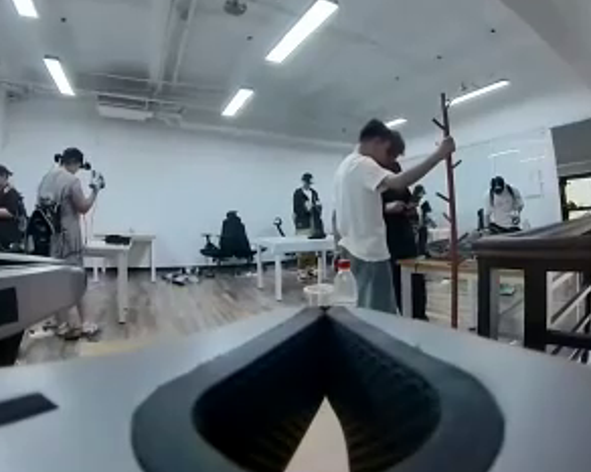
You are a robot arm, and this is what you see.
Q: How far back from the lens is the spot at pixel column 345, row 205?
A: 1.85 m
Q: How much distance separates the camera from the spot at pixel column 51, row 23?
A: 2.86 m
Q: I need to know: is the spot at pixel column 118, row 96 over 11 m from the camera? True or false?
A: False
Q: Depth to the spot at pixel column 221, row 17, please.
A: 3.33 m
